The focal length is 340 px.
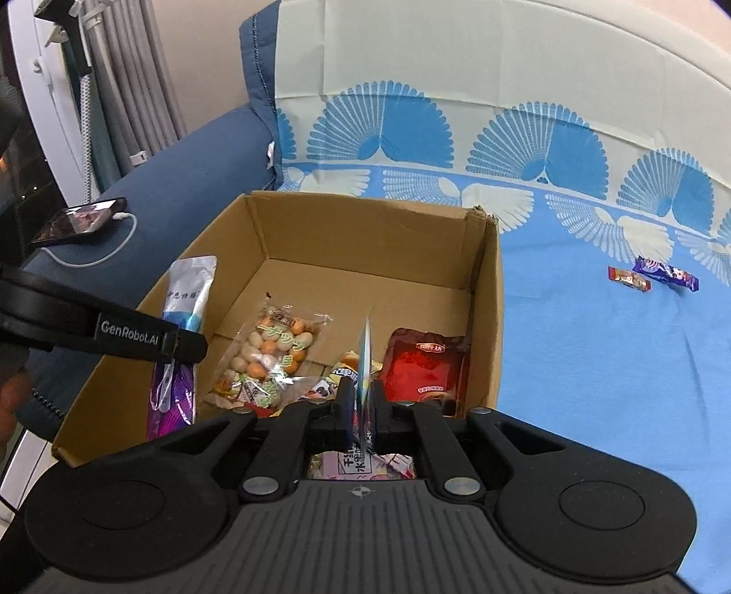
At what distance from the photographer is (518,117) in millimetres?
475

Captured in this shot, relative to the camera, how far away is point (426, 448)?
70 mm

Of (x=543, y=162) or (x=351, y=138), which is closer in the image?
(x=543, y=162)

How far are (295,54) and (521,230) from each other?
1.655 ft

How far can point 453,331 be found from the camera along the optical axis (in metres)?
0.337

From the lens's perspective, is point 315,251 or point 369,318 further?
point 315,251

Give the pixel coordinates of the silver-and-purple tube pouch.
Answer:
(183, 320)

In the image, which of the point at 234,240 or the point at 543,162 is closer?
the point at 234,240

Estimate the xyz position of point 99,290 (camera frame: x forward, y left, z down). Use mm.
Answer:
(293, 289, -17)

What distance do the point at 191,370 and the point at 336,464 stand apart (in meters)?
0.126

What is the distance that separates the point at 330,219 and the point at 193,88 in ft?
2.720

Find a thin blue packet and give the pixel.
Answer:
[364,361]

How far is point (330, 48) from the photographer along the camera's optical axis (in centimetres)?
47.9

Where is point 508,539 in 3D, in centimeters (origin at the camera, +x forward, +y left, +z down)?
(4.1, -2.3, 3.7)

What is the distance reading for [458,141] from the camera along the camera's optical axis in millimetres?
532

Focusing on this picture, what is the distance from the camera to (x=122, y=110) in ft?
1.887

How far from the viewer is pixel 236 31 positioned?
624mm

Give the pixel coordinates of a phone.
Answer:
(78, 222)

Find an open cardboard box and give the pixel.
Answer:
(366, 229)

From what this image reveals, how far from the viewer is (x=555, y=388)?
0.305 meters

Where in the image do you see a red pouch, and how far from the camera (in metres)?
(423, 363), 0.301 metres

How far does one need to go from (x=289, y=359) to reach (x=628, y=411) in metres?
0.356
